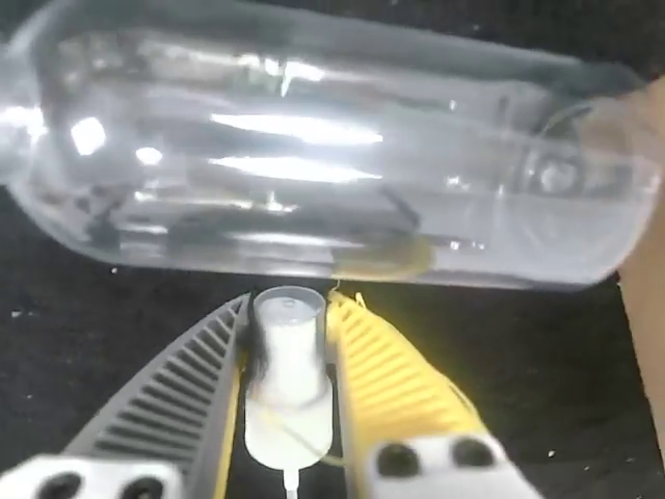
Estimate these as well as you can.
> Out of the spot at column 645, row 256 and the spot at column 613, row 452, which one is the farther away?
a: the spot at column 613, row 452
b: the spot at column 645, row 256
a: the spot at column 613, row 452
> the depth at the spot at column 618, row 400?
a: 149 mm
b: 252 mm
a: 149 mm
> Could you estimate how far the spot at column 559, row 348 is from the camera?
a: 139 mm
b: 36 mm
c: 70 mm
a: 139 mm
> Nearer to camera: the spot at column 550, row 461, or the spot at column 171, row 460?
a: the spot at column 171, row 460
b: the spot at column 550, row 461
a: the spot at column 171, row 460
